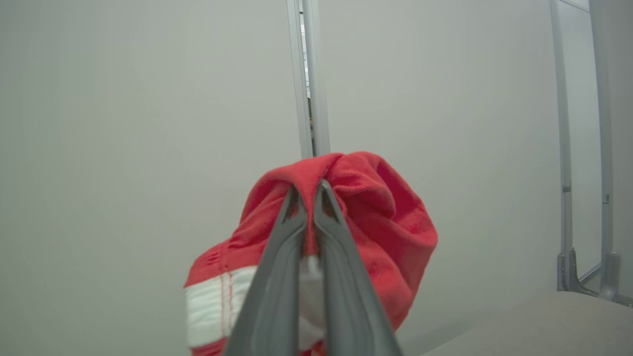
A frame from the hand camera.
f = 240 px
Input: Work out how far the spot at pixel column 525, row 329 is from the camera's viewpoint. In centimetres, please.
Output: 40.0
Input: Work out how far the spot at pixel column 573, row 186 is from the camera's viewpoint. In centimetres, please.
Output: 84.4
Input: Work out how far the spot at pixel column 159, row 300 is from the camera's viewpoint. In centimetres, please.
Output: 45.6
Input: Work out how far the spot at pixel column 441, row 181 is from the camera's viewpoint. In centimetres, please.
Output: 67.1
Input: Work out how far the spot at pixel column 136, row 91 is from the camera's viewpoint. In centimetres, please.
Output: 43.3
